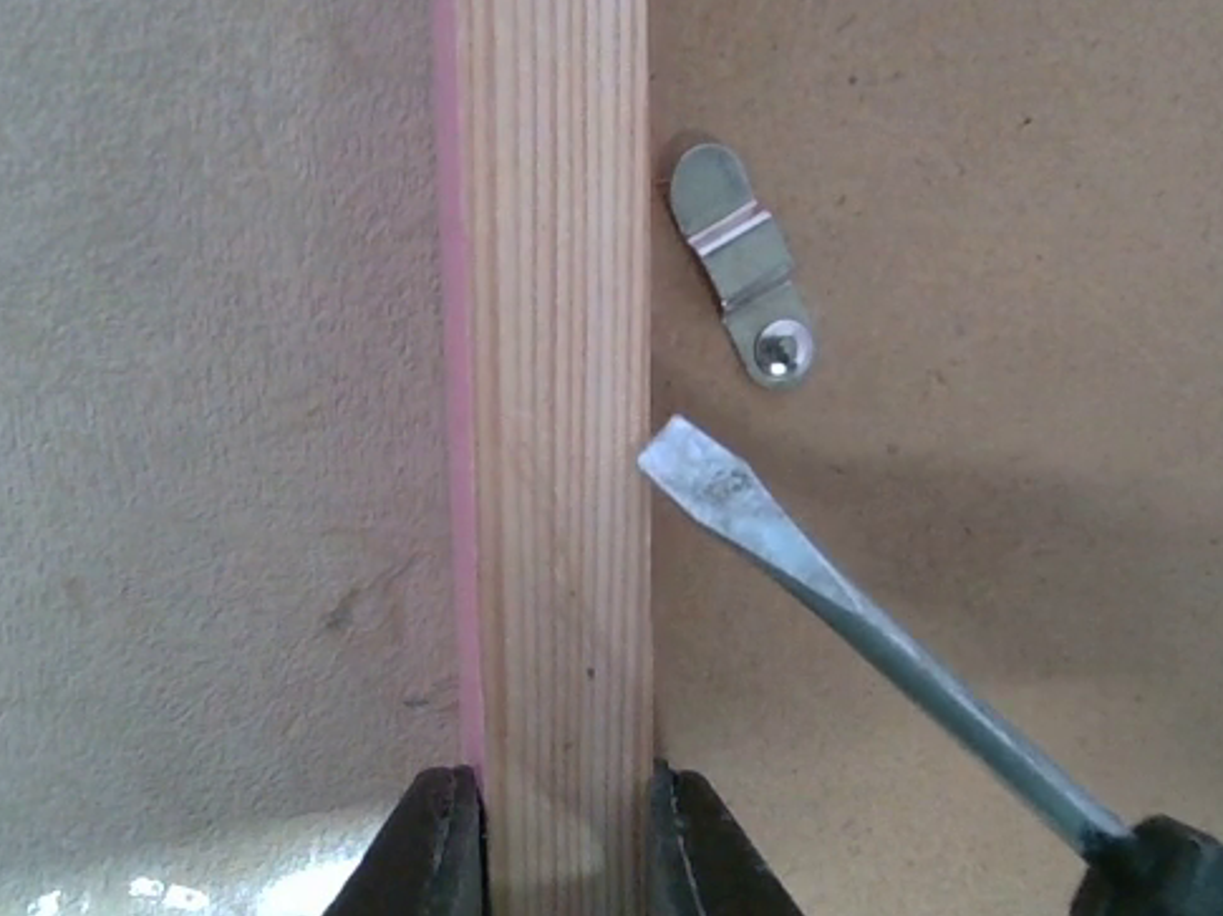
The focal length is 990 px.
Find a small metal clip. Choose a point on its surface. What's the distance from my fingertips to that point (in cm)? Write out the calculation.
Where the fingertips would meet: at (566, 829), depth: about 9.5 cm
Small metal clip: at (737, 238), depth: about 9.0 cm
Forward = object depth - fingertip depth = 9.0 - 9.5 = -0.5 cm
Right of the fingertips: about 1.6 cm
Down from the fingertips: about -5.6 cm
Distance = sqrt(forward^2 + right^2 + down^2) = sqrt((-0.5)^2 + 1.6^2 + (-5.6)^2) = 5.8 cm
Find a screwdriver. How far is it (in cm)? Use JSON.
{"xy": [1168, 904], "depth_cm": 6.8}
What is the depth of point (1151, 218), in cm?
9.9
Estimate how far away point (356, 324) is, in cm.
9.4
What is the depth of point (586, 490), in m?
0.081
